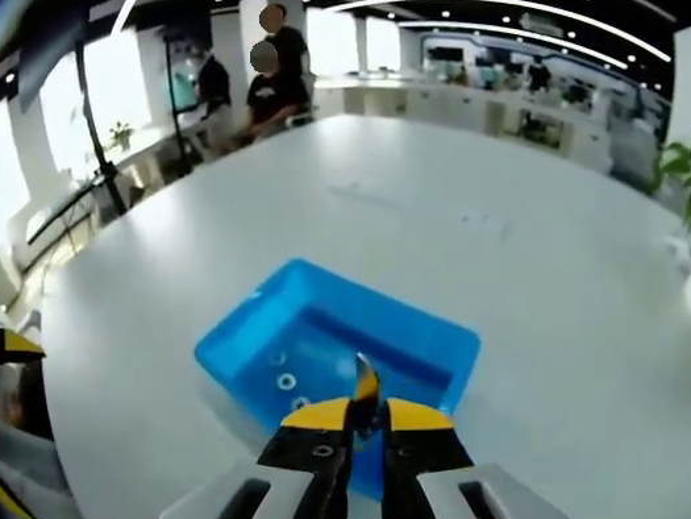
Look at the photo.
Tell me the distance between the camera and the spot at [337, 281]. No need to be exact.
Its depth is about 22 centimetres.
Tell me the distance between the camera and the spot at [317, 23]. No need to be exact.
Its depth is about 332 centimetres.
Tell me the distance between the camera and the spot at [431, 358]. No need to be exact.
Its depth is about 20 centimetres.
